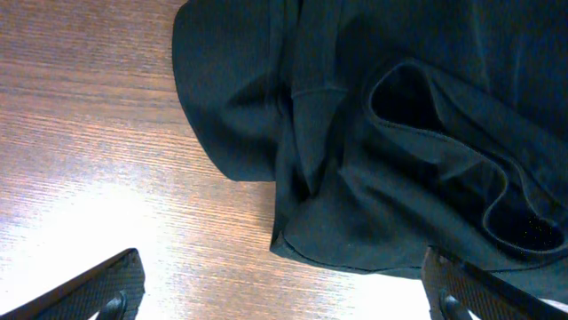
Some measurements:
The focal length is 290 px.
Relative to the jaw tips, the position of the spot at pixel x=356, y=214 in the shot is higher.
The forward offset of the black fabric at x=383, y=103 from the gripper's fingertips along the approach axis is 7.2 cm.
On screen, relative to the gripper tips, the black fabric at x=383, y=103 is higher.
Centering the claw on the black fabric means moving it 5.1 cm right and 3.4 cm up.
